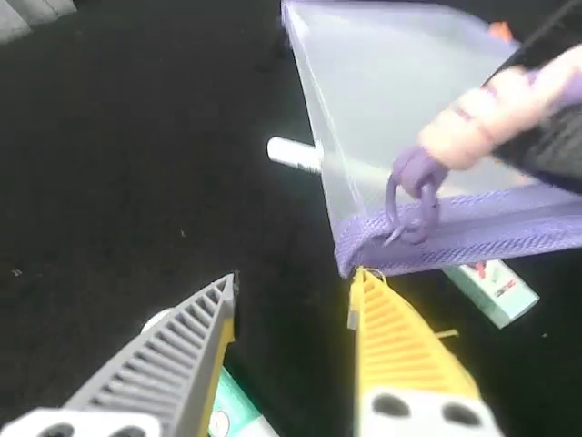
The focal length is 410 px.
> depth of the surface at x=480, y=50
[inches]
Approximately 10.9 in
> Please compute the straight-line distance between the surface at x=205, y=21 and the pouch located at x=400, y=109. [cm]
Approximately 18.3 cm
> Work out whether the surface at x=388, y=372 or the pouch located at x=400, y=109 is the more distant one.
The pouch located at x=400, y=109
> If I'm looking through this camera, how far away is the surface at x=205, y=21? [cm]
Approximately 33.9 cm
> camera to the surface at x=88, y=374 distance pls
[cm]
Approximately 19.6 cm
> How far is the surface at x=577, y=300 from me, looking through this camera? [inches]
Approximately 7.2 in
